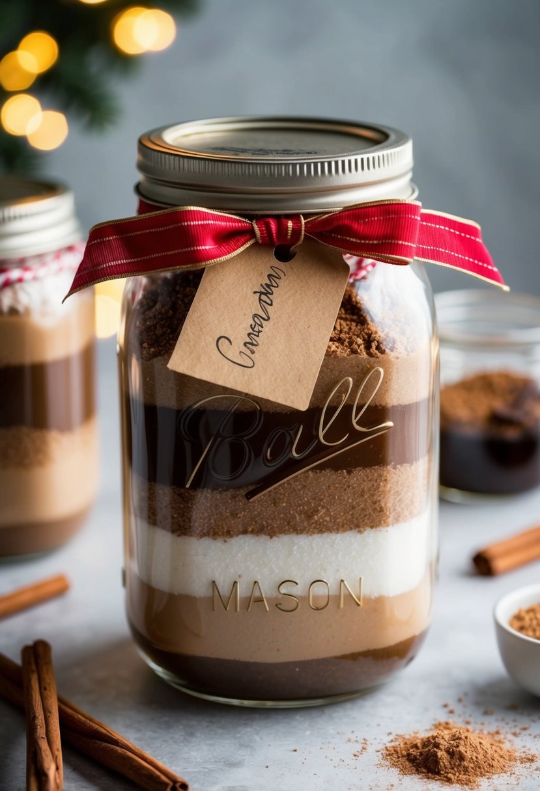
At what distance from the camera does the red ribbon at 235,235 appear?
461 mm, roughly.

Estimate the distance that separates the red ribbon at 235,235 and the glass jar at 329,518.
89 mm

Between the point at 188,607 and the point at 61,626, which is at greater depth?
The point at 61,626, by depth.

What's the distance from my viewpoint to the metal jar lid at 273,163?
Depth: 457 mm.

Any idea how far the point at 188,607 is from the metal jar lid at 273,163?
Just about 137 mm.

